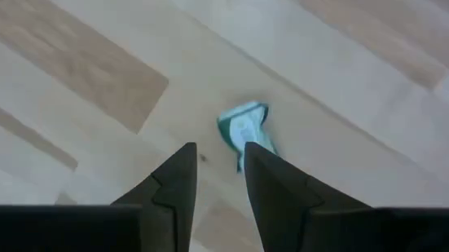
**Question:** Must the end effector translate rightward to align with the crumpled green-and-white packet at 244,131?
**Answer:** Yes

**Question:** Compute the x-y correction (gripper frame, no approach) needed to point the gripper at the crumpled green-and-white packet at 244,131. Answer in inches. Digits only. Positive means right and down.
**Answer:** [0.8, 0.8]

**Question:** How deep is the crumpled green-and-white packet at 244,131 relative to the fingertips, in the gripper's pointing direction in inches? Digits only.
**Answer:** 2.4

